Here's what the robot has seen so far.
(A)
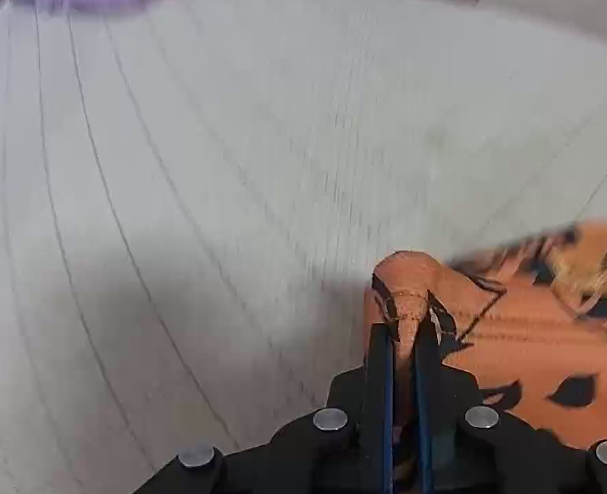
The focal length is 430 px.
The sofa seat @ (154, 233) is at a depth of 19.4 cm.
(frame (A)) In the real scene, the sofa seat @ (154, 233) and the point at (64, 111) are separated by 13.8 cm, point to point.
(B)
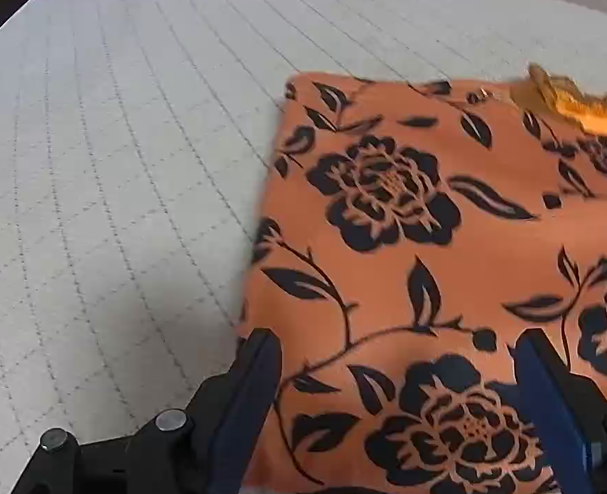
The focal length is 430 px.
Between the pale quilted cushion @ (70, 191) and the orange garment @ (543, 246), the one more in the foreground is the orange garment.
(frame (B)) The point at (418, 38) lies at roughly 33.9 cm from the camera.
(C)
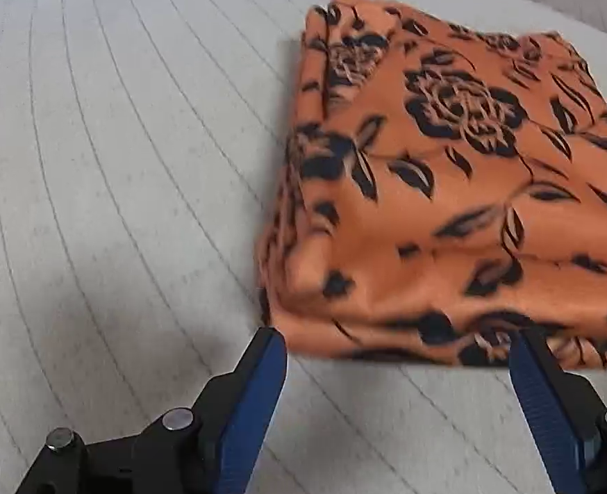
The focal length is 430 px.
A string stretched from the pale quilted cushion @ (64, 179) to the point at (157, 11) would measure 19.5 cm.
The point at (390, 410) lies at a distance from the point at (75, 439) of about 13.3 cm.
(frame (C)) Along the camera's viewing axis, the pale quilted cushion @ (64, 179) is 21.8 cm out.
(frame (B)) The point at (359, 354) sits 16.8 cm from the camera.
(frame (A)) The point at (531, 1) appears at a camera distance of 34.7 cm.
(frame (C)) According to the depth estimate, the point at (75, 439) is 7.4 cm from the camera.
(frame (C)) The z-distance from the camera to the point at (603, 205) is 17.7 cm.
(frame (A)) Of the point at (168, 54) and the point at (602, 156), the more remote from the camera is the point at (168, 54).
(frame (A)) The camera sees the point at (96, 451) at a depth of 14.0 cm.
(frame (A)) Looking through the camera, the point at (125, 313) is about 17.2 cm away.
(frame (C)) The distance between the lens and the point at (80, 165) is 22.5 cm.
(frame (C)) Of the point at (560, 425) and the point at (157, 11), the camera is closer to the point at (560, 425).
